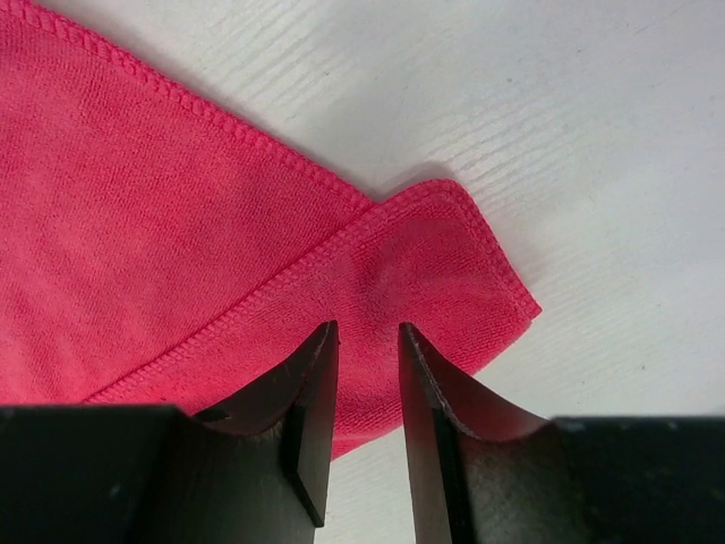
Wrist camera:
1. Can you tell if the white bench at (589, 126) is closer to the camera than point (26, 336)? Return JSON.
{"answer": true}
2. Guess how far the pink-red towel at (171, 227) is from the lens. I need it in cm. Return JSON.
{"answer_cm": 16.0}
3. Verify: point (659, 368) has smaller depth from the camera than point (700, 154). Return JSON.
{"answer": false}
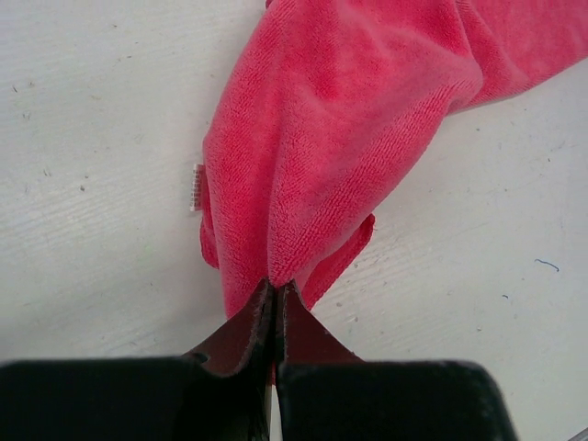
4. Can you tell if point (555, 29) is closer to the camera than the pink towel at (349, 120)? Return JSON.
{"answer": false}
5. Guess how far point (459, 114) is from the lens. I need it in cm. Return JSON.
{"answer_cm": 24.6}
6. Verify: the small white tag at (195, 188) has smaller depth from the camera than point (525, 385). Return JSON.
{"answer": true}
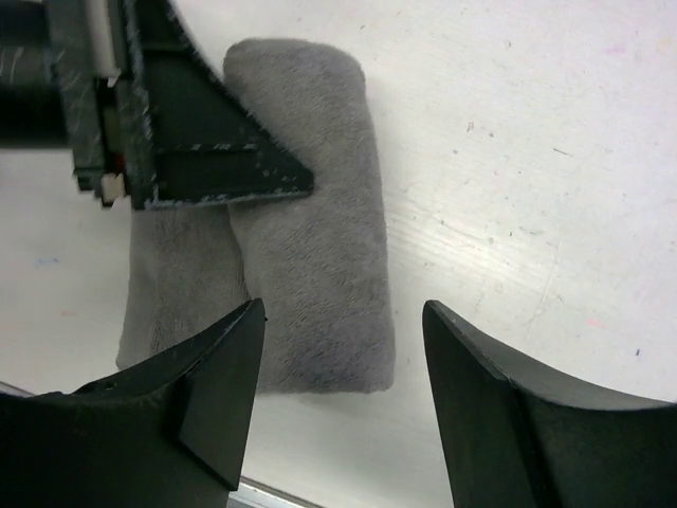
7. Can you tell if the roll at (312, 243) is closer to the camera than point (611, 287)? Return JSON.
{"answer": true}
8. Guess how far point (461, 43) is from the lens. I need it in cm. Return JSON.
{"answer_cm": 28.4}
